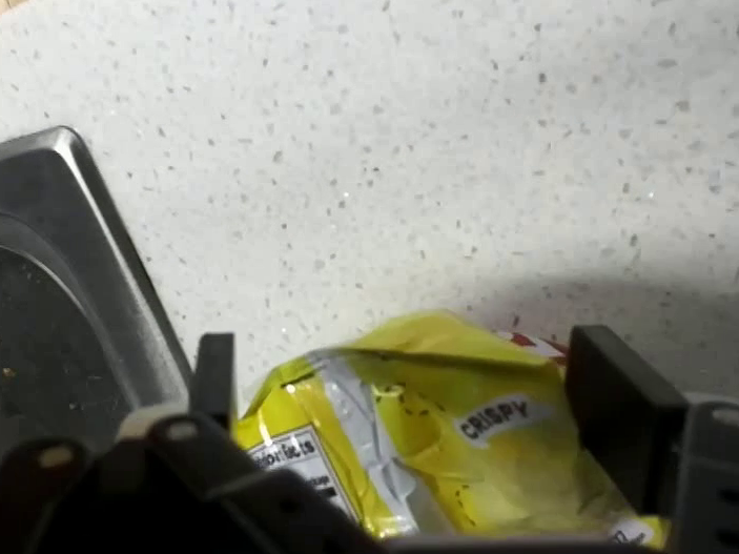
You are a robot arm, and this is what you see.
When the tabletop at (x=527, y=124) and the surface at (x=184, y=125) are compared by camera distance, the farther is the surface at (x=184, y=125).
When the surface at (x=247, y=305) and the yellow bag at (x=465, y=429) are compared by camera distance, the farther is the surface at (x=247, y=305).
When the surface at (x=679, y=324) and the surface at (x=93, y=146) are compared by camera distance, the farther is the surface at (x=93, y=146).
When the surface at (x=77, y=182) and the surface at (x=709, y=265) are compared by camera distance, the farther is the surface at (x=77, y=182).
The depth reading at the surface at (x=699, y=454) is 115 millimeters.
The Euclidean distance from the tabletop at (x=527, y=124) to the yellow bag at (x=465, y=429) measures 78 millimeters.
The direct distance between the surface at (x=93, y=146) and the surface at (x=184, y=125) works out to 43 millimeters.
